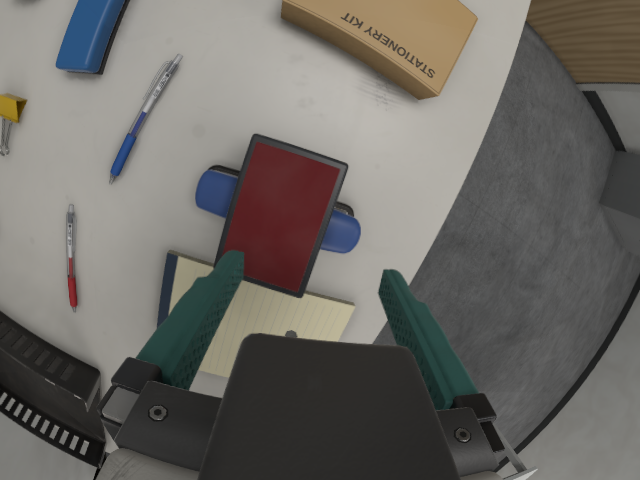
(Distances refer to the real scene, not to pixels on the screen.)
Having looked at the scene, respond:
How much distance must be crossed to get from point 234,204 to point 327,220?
0.069m

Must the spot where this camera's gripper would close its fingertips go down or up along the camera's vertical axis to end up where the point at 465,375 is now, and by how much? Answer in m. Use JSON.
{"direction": "down", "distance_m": 0.027}

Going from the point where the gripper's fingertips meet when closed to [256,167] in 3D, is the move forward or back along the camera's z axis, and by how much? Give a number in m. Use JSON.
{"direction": "forward", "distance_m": 0.031}

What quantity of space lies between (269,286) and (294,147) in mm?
106

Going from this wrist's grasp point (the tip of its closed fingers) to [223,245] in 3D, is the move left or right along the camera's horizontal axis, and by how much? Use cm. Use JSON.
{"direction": "left", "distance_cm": 6.9}

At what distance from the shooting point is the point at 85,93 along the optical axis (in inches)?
7.85

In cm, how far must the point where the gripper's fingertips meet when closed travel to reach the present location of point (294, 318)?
15.8

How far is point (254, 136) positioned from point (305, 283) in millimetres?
116

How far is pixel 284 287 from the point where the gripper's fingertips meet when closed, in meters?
0.057

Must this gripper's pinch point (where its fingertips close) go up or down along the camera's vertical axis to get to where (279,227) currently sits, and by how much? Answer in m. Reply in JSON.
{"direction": "up", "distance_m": 0.029}

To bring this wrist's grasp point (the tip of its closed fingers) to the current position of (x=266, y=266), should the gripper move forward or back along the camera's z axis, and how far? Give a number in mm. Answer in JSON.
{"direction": "forward", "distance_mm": 46}

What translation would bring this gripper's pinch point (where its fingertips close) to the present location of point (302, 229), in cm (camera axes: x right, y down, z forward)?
(-0.8, -2.7, 4.2)

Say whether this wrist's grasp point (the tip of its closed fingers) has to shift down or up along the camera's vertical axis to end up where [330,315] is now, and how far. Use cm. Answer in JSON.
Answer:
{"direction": "down", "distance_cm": 6.5}

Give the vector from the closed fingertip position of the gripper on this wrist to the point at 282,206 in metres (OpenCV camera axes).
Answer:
(-0.023, -0.044, 0.038)

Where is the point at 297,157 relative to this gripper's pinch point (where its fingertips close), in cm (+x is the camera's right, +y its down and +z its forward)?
(-1.2, -7.8, 3.1)

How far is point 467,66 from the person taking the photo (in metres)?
0.253

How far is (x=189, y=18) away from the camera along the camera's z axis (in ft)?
0.649

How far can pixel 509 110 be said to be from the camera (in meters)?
1.018

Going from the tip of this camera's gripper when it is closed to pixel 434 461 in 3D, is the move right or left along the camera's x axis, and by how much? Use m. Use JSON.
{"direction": "right", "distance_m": 0.018}

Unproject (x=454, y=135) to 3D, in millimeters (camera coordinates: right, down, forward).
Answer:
(147, -114, 278)
